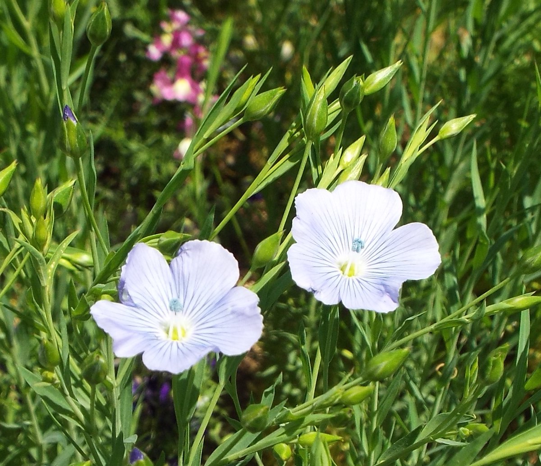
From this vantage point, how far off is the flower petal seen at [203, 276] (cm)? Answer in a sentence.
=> The flower petal seen at [203, 276] sits 16.7 cm from the camera.
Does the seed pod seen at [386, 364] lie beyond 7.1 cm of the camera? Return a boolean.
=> True
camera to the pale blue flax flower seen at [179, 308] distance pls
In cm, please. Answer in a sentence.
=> From where the picture was taken, the pale blue flax flower seen at [179, 308] is about 16.8 cm away.
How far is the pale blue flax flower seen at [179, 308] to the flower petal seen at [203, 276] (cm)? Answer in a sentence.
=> A string stretched from the pale blue flax flower seen at [179, 308] to the flower petal seen at [203, 276] would measure 0.7 cm.
